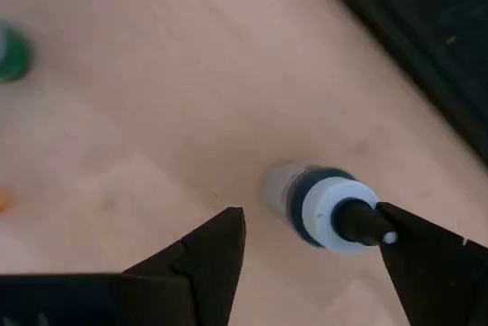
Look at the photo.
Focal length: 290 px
If the blue-bodied food coloring bottle at (323,205) were knocked directly away from the black strip at (473,89), would it slide toward the left or right edge of the picture?
Left
If the black strip at (473,89) stays put and the blue-bodied food coloring bottle at (323,205) is nudged so they separate, which way is the blue-bodied food coloring bottle at (323,205) nudged, left or right, as the camera sees it?
Left
Suppose a lens blur is added that grows stronger with distance from the camera. Which of the black strip at (473,89) or the blue-bodied food coloring bottle at (323,205) would be less blurred?
The blue-bodied food coloring bottle
Adding atmospheric haze in post, where far objects fade toward gray, which of the blue-bodied food coloring bottle at (323,205) or the black strip at (473,89) would keep more of its original color?
The blue-bodied food coloring bottle
